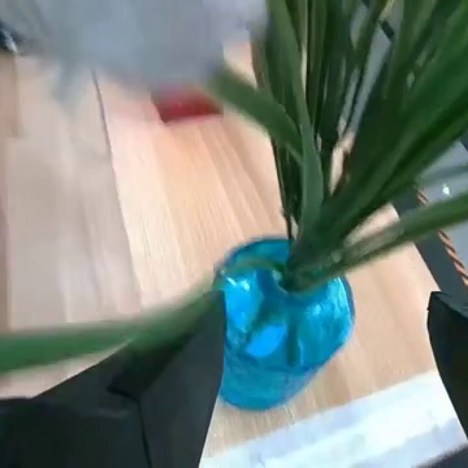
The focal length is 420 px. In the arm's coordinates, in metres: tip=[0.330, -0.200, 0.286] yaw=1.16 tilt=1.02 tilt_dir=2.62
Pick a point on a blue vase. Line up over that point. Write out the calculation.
Blue vase: pixel (285, 323)
Going straight down, the gripper lands at: (264, 430)
Gap right in the image ≈ -0.002 m
Gap up in the image ≈ 0.025 m
Image right, in the arm's axes = (cos(yaw), sin(yaw)) = (cos(1.16), sin(1.16)) = (0.399, 0.917)
Image up, in the arm's axes = (-sin(yaw), cos(yaw)) = (-0.917, 0.399)
Move = gap right × image right + gap up × image up = -0.002 × (0.399, 0.917) + 0.025 × (-0.917, 0.399) = (-0.024, 0.008) m
Goal = tip + move = (0.330, -0.200) + (-0.024, 0.008) = (0.306, -0.192) m
Distance to move = √((-0.024)² + 0.008²) = 0.025 m
Lined up before moving (within 0.02 m)? 0.025 ≥ 0.02, so no
